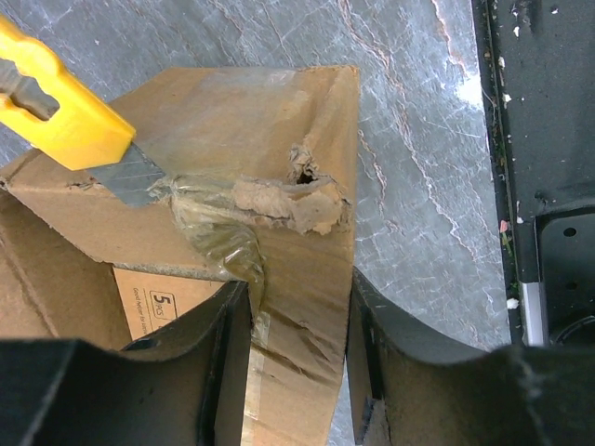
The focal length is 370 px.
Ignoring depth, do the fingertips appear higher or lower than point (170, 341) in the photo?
The fingertips are higher in the photo.
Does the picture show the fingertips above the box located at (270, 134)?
Nope.
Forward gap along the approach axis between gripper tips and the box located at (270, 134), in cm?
Still 3.0 cm.
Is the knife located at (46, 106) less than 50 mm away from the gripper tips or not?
nope
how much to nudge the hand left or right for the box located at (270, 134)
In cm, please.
Roughly 1.0 cm left for the box located at (270, 134).
